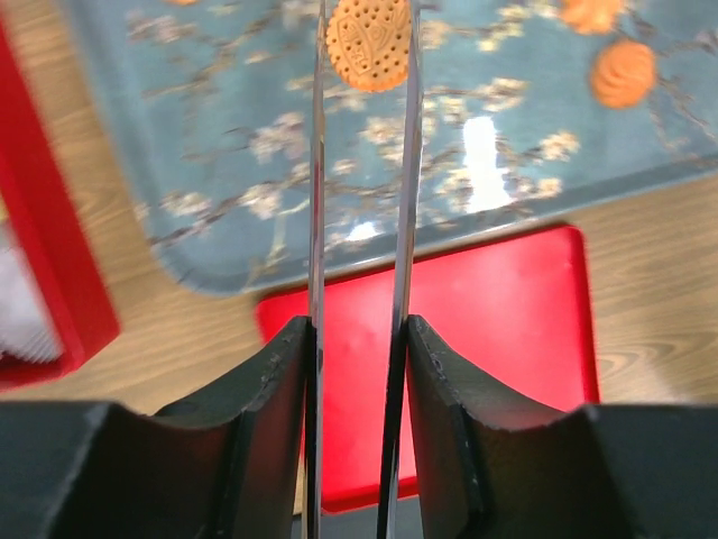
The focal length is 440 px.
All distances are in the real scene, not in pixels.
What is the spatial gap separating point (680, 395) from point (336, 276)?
1.010 ft

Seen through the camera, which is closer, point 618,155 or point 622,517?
point 622,517

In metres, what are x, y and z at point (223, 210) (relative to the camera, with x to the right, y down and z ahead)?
(-0.098, -0.044, 0.307)

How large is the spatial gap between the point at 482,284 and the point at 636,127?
0.496ft

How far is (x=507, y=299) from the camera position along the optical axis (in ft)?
1.102

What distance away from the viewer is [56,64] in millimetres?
283

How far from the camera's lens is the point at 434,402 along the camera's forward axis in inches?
3.30

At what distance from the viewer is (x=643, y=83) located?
28.4cm

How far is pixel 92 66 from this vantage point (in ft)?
0.893

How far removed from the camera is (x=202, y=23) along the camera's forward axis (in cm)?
27.5

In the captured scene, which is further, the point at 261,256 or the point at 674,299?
the point at 674,299

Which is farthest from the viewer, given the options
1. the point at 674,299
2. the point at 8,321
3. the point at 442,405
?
the point at 674,299

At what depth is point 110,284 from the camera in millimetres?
323

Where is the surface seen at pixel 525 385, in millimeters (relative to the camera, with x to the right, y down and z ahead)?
(133, 92, 357)

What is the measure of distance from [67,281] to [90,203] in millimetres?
62

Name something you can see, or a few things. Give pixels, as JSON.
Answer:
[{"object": "dotted orange cookie", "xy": [369, 57]}]

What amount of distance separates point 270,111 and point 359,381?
0.691 ft

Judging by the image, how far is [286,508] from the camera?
0.326ft
